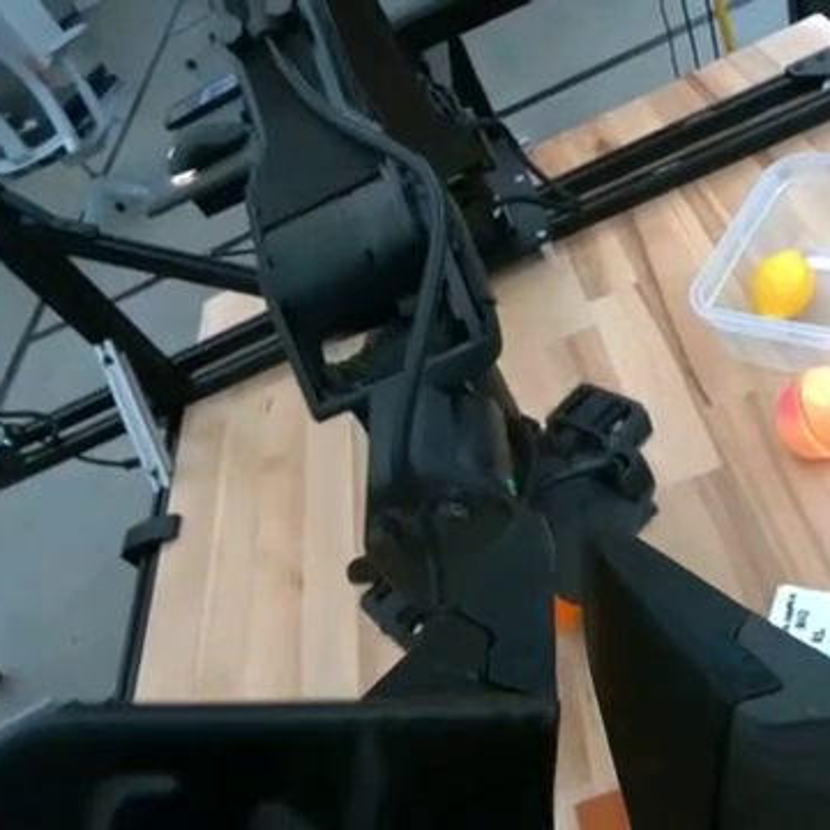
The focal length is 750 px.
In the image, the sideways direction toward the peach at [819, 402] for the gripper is right.
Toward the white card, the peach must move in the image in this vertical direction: down.
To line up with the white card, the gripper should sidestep right.
